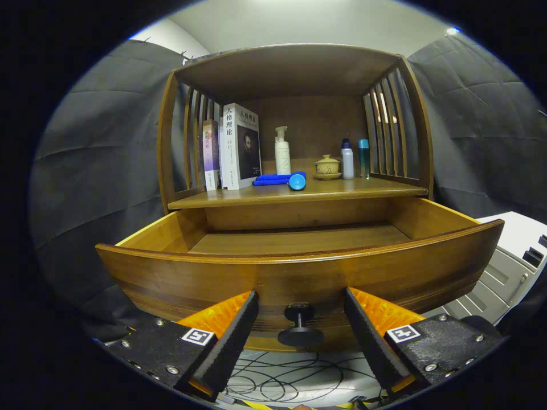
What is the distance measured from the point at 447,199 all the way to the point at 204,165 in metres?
1.257

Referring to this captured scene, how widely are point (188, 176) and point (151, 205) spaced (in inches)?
24.27

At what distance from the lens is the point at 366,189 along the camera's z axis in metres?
0.323

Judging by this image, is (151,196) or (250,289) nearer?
(250,289)

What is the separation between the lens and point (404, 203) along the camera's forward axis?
1.087 feet

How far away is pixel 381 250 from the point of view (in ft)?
0.403

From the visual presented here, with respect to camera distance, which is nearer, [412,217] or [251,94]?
[412,217]

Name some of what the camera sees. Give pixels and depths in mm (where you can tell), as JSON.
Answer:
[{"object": "small tan teapot", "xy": [327, 167], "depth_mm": 510}, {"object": "white pump bottle", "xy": [282, 151], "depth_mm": 538}, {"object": "white appliance", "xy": [514, 256]}, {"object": "countertop", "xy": [292, 196], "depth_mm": 319}]

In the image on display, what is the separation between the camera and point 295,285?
0.441 ft

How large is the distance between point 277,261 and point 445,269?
0.566ft

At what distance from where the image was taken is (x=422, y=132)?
0.255m

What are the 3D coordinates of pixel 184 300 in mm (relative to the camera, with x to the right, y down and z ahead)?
(-98, 113, 156)

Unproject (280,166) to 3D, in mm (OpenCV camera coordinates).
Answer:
(18, -133, 553)

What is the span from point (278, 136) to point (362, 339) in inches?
22.78

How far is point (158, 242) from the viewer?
0.929 ft

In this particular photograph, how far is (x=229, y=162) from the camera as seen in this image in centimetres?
46.5

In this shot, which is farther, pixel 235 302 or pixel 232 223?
pixel 232 223

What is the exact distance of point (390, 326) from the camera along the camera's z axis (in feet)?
0.215
